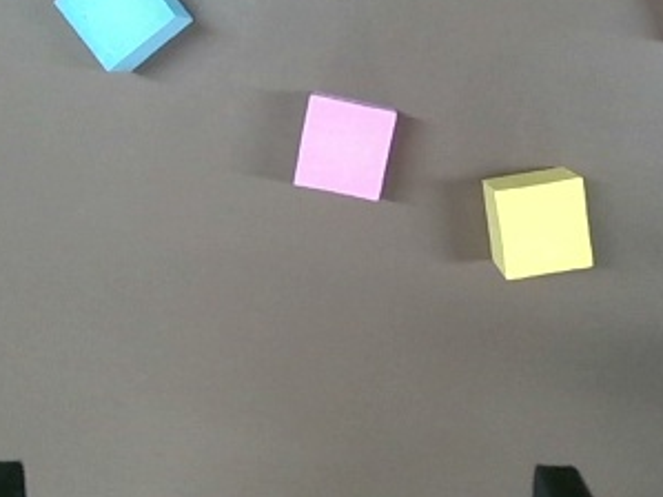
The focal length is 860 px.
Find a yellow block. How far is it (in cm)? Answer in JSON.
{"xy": [539, 236], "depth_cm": 58.4}
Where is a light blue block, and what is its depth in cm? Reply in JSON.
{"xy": [120, 7], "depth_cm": 57.3}
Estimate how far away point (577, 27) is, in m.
0.622
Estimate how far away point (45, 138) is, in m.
0.651
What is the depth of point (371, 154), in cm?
58.3
